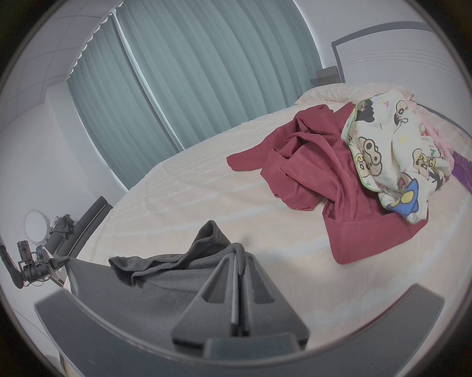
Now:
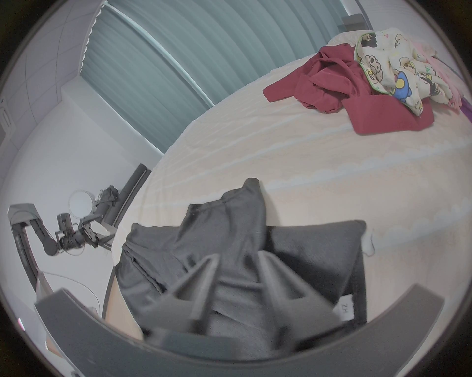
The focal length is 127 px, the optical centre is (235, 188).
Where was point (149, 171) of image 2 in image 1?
[109, 207]
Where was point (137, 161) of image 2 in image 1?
[98, 193]
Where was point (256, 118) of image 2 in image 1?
[215, 194]
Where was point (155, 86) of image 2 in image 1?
[129, 117]
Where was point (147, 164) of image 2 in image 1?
[108, 198]
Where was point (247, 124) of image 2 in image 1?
[204, 200]
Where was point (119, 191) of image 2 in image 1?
[75, 222]
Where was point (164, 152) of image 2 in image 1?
[127, 190]
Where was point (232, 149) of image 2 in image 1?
[183, 237]
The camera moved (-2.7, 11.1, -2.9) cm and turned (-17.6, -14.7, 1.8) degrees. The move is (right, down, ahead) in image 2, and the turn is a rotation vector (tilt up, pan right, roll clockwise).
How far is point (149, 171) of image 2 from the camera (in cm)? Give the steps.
In image 1: (109, 207)
Lens distortion: too large to triangulate
Depth ≈ 204.2 cm
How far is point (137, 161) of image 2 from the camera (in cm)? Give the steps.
In image 1: (98, 193)
Lens distortion: too large to triangulate
Depth ≈ 201.2 cm
